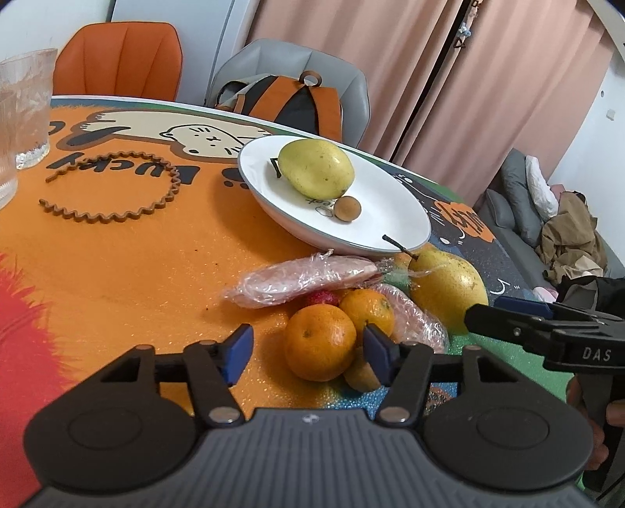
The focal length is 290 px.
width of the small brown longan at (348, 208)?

3 cm

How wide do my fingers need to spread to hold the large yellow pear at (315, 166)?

Probably around 7 cm.

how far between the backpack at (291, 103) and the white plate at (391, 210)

Approximately 53 cm.

